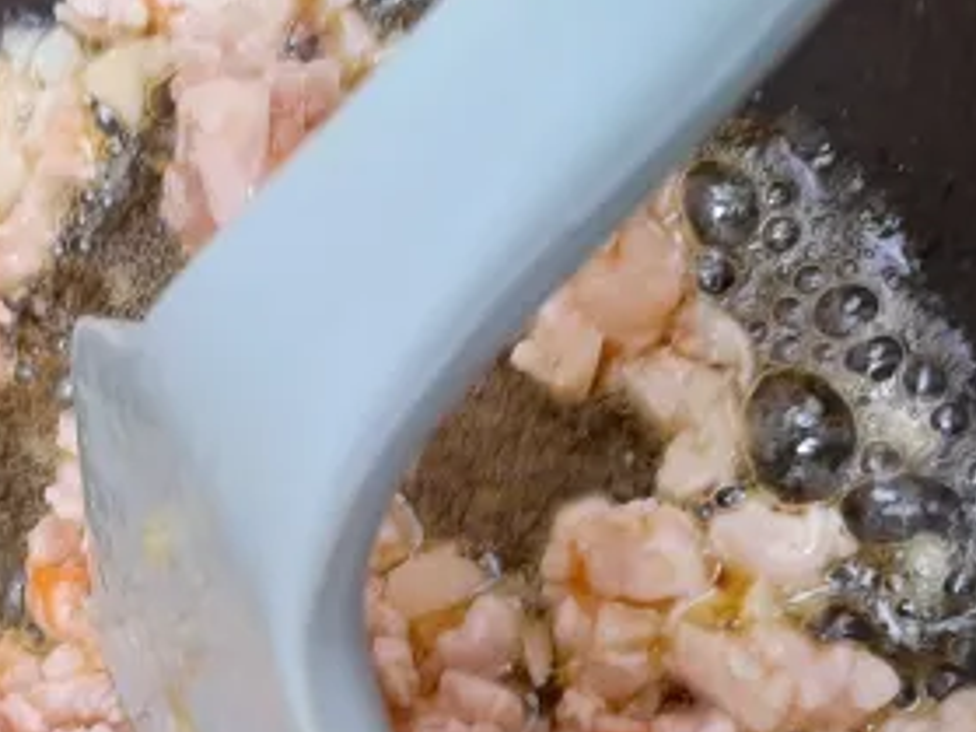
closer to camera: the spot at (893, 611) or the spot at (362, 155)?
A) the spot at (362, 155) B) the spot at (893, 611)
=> A
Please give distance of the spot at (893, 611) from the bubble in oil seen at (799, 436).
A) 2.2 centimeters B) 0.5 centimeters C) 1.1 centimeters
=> A
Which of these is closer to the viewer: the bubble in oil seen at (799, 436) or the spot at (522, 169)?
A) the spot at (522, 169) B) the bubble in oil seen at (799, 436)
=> A
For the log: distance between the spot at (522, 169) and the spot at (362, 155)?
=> 1.6 centimeters
